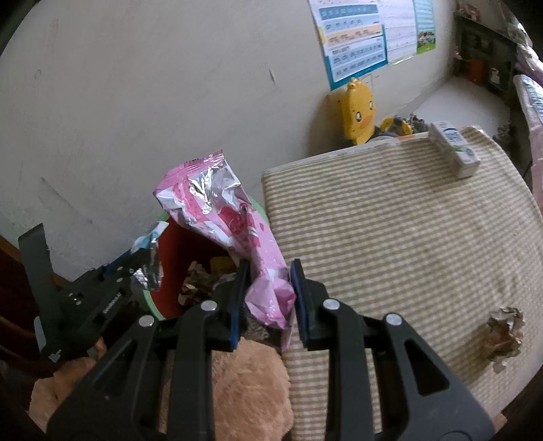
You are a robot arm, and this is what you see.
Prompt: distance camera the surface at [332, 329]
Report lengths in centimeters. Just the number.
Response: 6.7

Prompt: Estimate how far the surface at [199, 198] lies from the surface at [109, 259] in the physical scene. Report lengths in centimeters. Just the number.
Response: 57.4

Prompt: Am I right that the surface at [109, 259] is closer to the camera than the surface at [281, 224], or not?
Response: No

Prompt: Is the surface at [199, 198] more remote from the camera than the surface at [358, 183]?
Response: No

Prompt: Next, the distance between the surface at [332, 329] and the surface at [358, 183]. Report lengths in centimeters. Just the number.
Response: 27.1

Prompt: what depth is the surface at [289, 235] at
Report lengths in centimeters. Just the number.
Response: 28.6

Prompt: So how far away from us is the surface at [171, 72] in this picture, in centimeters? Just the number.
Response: 31.7

